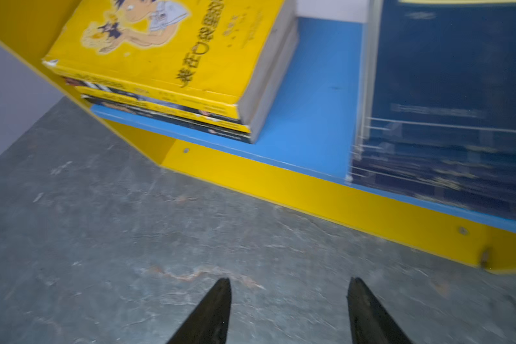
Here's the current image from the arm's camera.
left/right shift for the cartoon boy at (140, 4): Left: 14.6 cm
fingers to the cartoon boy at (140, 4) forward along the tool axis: 19.1 cm
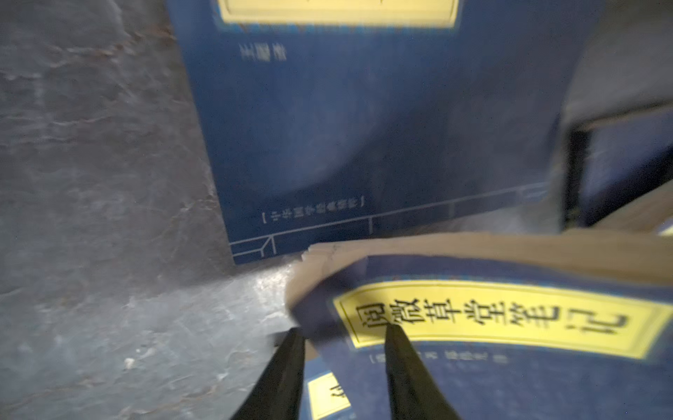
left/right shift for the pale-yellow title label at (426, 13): Right: 3.5 cm
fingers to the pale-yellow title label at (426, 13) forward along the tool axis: 5.6 cm
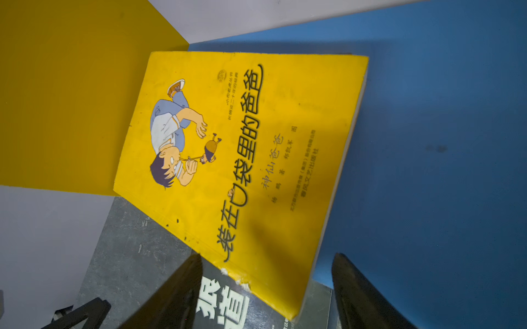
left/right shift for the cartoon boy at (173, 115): Left: 8.3 cm
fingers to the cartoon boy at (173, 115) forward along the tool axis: 10.0 cm
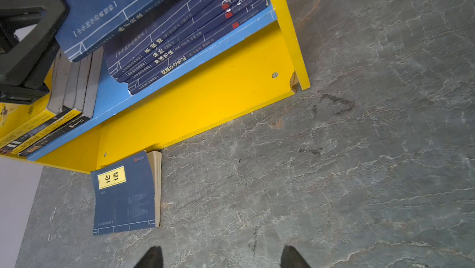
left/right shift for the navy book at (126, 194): Left: 18.8 cm
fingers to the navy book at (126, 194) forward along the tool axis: 26.1 cm
